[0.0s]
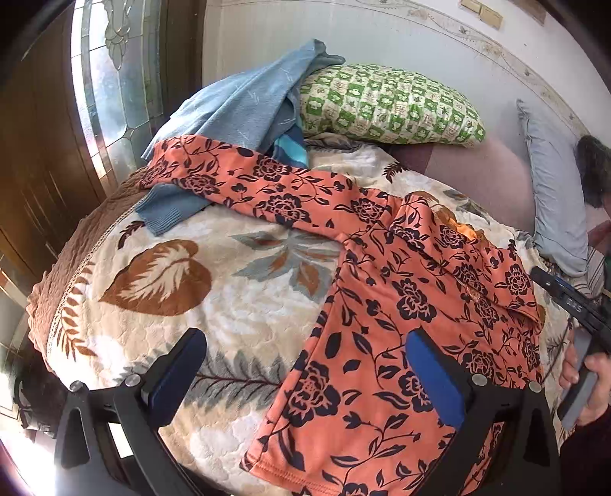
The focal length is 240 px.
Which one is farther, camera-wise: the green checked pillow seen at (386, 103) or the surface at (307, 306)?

From the camera's viewpoint, the farther of the green checked pillow seen at (386, 103) and the surface at (307, 306) is the green checked pillow seen at (386, 103).

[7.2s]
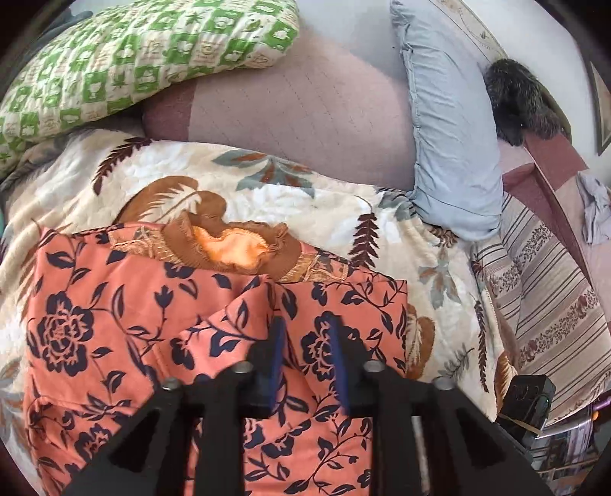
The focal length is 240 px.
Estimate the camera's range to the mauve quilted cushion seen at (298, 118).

Measured from the camera, the mauve quilted cushion seen at (298, 118) is 13.0 inches away.

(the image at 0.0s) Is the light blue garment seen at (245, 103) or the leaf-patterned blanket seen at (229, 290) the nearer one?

Between the light blue garment seen at (245, 103) and the leaf-patterned blanket seen at (229, 290), the one closer to the camera is the leaf-patterned blanket.

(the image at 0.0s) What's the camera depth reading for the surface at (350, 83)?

The camera is separated from the surface at (350, 83) by 16.9 inches.

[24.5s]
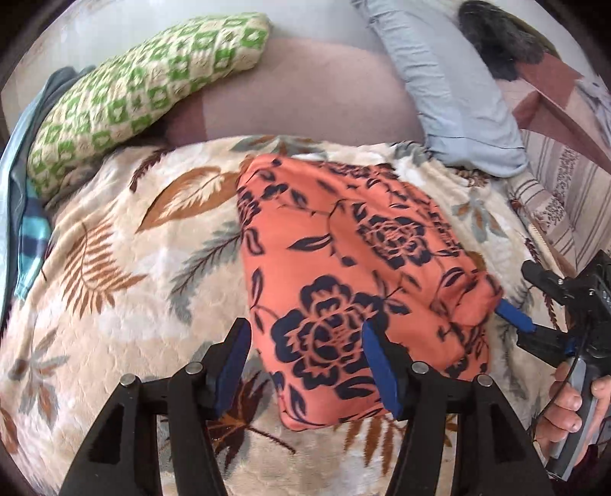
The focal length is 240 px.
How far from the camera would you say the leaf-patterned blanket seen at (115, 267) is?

The leaf-patterned blanket seen at (115, 267) sits 8.4 inches from the camera.

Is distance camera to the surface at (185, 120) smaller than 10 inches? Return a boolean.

false

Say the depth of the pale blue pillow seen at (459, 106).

The pale blue pillow seen at (459, 106) appears at a camera distance of 11.2 inches.

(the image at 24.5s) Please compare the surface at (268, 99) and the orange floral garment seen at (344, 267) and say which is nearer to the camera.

Between the surface at (268, 99) and the orange floral garment seen at (344, 267), the one that comes first in depth is the orange floral garment seen at (344, 267).

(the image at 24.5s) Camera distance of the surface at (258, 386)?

In camera coordinates, the surface at (258, 386) has a depth of 6.8 inches.

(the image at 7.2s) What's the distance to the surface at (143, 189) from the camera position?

The photo places the surface at (143, 189) at a depth of 9.5 inches.

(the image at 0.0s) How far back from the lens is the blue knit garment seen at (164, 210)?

The distance from the camera to the blue knit garment seen at (164, 210) is 12.4 inches.

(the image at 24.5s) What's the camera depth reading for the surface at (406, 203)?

The distance between the lens and the surface at (406, 203) is 9.8 inches.

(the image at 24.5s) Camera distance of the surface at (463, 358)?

The estimated depth of the surface at (463, 358) from the camera is 6.6 inches.

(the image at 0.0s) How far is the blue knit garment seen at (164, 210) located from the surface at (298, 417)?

The direct distance between the blue knit garment seen at (164, 210) and the surface at (298, 417) works out to 13.4 inches.

